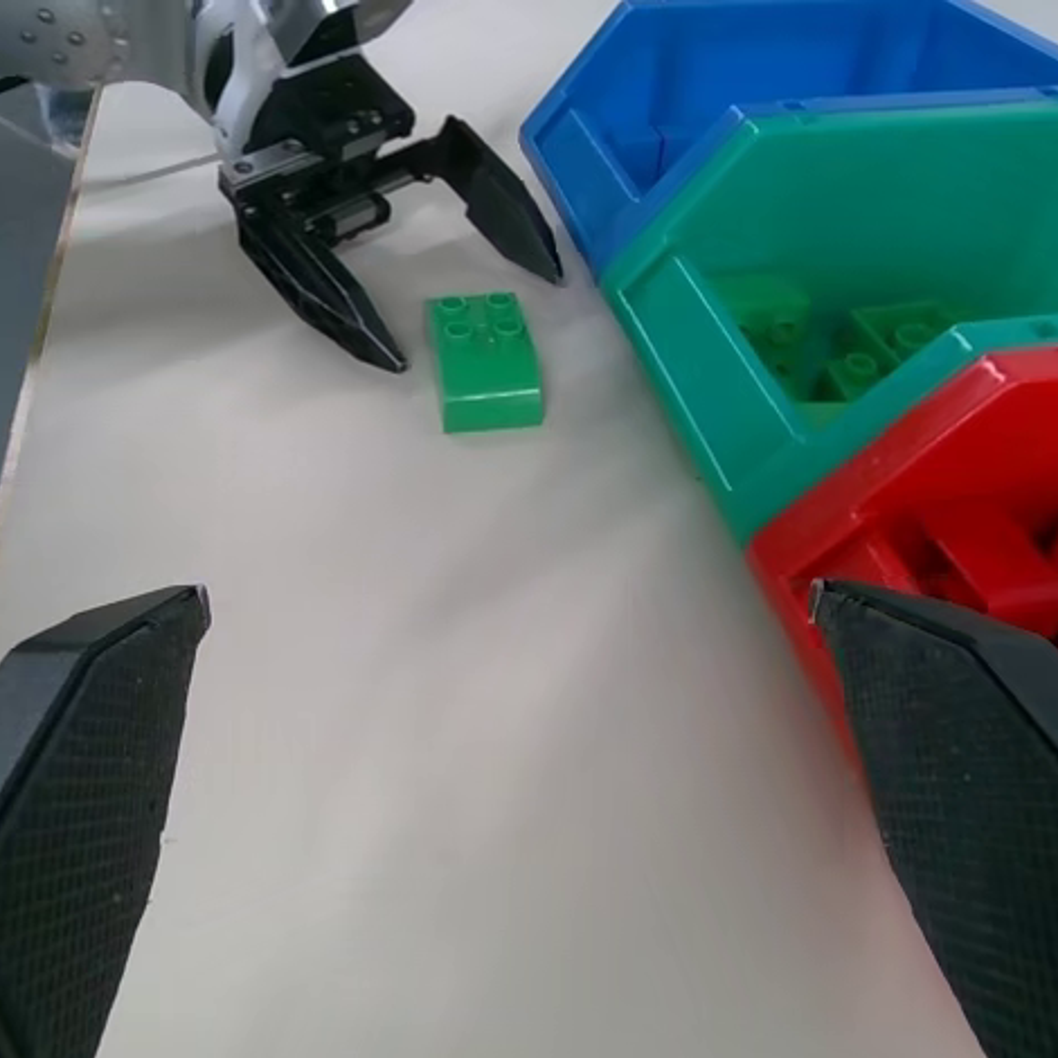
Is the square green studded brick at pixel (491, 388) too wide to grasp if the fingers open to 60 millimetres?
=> No
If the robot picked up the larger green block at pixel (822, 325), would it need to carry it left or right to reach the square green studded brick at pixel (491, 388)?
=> Left
